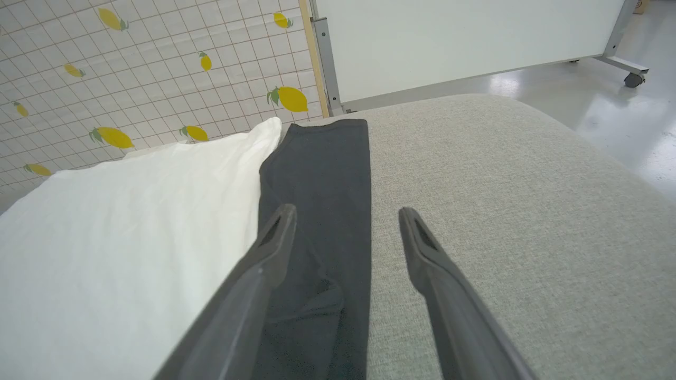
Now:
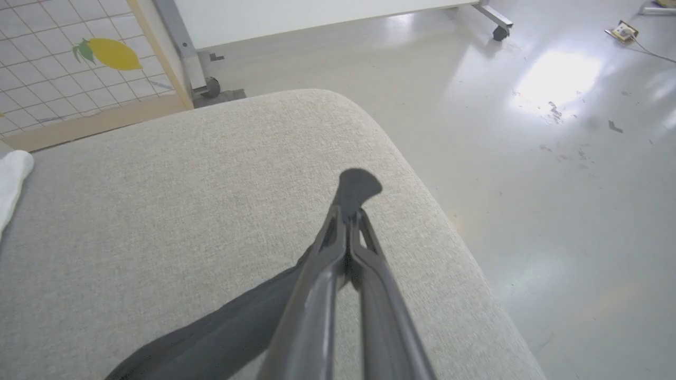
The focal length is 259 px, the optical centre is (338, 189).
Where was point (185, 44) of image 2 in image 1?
[334, 98]
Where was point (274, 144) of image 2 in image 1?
[470, 112]
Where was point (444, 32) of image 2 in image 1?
[566, 84]
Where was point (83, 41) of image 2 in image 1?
[275, 88]
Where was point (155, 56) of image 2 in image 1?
[318, 101]
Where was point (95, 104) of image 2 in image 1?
hidden
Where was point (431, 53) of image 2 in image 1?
[554, 101]
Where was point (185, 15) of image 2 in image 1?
[337, 76]
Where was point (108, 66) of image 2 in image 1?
[285, 107]
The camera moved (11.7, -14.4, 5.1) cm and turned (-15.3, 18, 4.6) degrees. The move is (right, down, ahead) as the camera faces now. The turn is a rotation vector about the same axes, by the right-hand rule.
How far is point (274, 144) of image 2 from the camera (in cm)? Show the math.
Match in image 1: (470, 112)
Lens distortion: small
Corrected for the turn = (470, 112) rotated by (15.3, -18, -4.6) degrees = (379, 33)
Parallax in y = 33 − 144 = -111 px
Pixels from centre = 33 − 189 = -156 px
Depth = (focal length × move down − pixels from centre × move ahead) ÷ parallax = (259 × (-14.4) − (-156) × 5.1) ÷ (-111) = (-3729.6 − (-795.6)) ÷ (-111) = -2934 ÷ (-111) = 26.4 cm
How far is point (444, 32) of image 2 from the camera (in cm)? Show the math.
Match in image 1: (566, 84)
Lens distortion: too large to triangulate
Depth ≈ 112.1 cm
